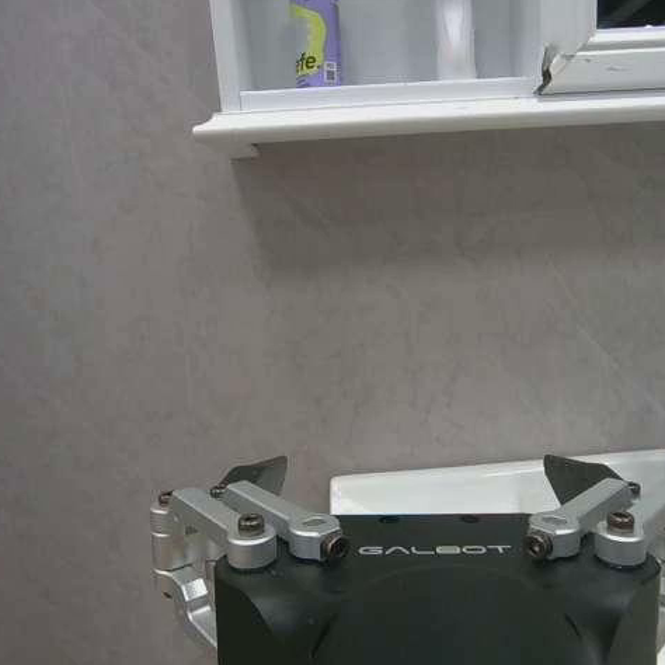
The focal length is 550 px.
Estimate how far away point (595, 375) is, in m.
0.644
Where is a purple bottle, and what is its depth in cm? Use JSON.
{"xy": [312, 23], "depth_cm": 49.0}
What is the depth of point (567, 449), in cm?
66.3
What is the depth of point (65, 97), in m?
0.563
